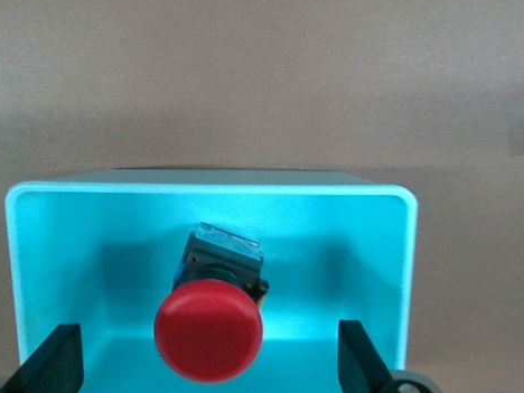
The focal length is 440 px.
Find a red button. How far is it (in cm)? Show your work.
Location: (207, 325)
Opposite edges: (156, 318), (260, 344)
Size in pixels = sqrt((260 - 156)**2 + (344 - 318)**2) = 107 px
Physical size ~ 3.8 cm
Depth = focal length * physical size / size in pixels = 440 * 3.8 / 107 = 15.6 cm
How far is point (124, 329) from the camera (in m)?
0.235
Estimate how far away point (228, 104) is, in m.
0.213
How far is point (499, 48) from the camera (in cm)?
20.8
